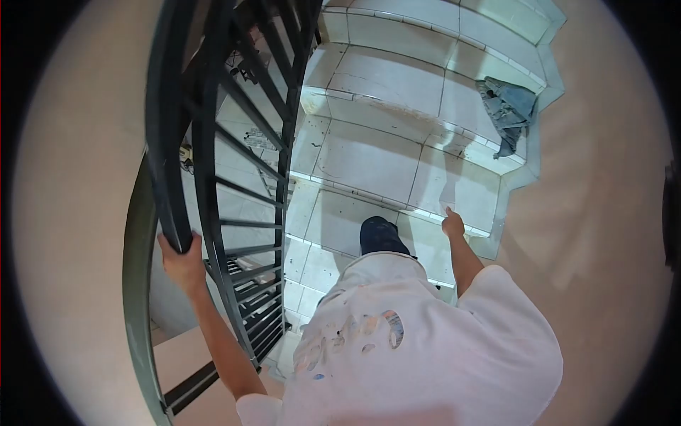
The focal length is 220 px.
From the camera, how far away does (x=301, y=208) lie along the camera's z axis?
1.059 m

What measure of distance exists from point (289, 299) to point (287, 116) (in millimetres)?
1173

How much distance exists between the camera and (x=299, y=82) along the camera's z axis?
598 millimetres

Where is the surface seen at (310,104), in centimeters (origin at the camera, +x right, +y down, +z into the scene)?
(-14.5, -45.0, 78.8)

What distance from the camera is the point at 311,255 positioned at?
121.4cm

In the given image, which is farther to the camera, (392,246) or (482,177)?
(482,177)

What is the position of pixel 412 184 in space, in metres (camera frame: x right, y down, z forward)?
(0.259, -0.124, 0.820)

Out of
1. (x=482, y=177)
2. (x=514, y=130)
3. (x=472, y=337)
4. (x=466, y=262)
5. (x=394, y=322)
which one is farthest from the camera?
(x=482, y=177)

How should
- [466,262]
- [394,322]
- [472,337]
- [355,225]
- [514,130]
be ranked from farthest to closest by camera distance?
1. [355,225]
2. [514,130]
3. [466,262]
4. [394,322]
5. [472,337]

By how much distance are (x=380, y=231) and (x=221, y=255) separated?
1.606 feet

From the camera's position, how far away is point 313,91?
0.694 metres

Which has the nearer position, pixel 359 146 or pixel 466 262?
pixel 466 262

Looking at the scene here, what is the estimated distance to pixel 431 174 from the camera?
2.658 feet

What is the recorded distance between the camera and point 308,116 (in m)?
0.879

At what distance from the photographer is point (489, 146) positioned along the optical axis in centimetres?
63.4

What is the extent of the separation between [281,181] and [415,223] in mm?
626

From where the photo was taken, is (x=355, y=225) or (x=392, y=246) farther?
(x=355, y=225)

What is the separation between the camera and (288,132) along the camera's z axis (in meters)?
0.679

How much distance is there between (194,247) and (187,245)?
0.018 meters

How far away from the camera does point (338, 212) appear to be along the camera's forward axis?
103.3cm

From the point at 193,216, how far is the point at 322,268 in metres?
0.890

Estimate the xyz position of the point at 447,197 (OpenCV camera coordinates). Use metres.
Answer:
(0.408, -0.074, 0.813)

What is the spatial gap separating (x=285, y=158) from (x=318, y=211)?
37.6 cm
